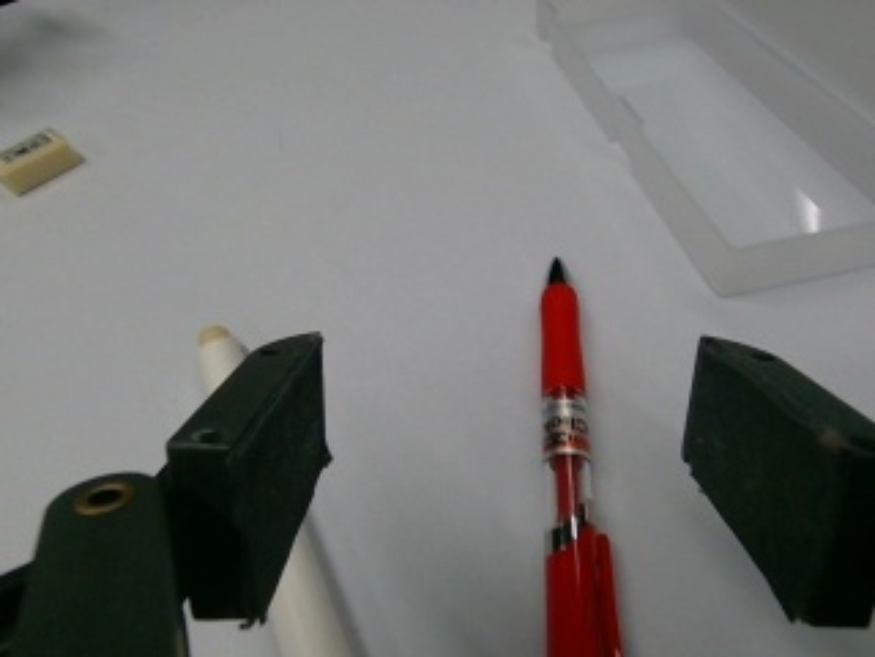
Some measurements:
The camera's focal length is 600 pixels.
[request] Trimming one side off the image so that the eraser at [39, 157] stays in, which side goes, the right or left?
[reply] Right.
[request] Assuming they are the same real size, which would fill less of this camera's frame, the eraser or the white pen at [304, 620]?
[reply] The eraser.
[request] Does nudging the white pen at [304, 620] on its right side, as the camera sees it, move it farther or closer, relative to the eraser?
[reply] Closer.
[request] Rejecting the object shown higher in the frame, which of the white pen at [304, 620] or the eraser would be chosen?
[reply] The white pen.
